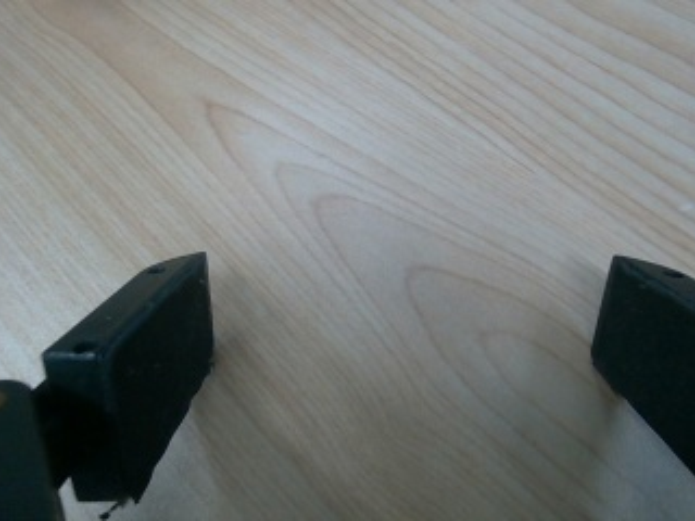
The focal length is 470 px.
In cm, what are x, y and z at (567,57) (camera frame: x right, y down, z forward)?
(6.7, -6.2, 14.2)

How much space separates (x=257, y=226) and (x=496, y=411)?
2.74 inches

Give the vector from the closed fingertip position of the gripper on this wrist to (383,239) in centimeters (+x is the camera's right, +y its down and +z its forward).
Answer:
(-0.2, -1.1, 0.3)

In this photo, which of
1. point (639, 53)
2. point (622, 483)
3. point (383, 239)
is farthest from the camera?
point (639, 53)

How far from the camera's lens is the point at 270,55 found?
14.5 cm

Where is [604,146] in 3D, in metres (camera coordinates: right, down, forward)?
(0.069, -0.031, 0.126)

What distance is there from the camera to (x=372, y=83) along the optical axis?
0.138 metres

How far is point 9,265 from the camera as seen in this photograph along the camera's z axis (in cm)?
11.7

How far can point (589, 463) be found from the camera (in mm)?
91

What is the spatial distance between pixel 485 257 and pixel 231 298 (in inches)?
2.39

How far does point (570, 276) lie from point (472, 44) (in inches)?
3.18

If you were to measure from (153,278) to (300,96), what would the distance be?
0.079 meters

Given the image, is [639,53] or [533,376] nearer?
[533,376]

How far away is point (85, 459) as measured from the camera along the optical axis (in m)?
0.064

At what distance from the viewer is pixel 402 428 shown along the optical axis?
9.6 centimetres

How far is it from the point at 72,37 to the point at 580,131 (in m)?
0.158

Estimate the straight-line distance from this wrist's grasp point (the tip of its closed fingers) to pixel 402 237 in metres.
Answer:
0.013

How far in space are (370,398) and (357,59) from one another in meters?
0.100

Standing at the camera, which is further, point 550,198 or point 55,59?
point 55,59

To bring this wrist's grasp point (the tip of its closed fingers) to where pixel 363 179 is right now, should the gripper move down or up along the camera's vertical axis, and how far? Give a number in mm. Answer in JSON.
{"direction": "up", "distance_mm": 28}

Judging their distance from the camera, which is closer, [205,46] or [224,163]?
[224,163]

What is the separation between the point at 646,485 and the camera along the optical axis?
0.089 meters

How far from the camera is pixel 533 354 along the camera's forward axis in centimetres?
10.1

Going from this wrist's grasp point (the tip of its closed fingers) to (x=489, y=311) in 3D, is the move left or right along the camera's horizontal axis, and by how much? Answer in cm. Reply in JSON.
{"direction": "right", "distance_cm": 2.1}

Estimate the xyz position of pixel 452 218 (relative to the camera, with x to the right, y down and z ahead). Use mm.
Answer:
(26, -11, 117)

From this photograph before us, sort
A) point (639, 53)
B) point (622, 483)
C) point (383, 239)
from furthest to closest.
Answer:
1. point (639, 53)
2. point (383, 239)
3. point (622, 483)

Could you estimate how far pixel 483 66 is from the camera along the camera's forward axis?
0.141 m
